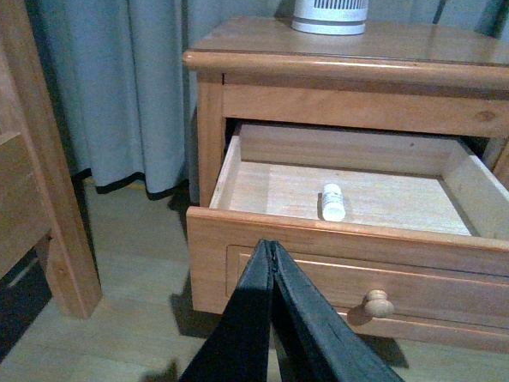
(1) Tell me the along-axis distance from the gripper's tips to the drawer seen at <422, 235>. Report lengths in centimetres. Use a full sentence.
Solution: The approach-axis offset between the TCP and the drawer seen at <422, 235> is 14.8 centimetres.
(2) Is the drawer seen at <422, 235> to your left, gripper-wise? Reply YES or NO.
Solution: NO.
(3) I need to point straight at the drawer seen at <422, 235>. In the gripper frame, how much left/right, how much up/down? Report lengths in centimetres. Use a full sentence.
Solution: The sideways and vertical offset from the gripper's axis to the drawer seen at <422, 235> is 15.0 centimetres right and 11.4 centimetres down.
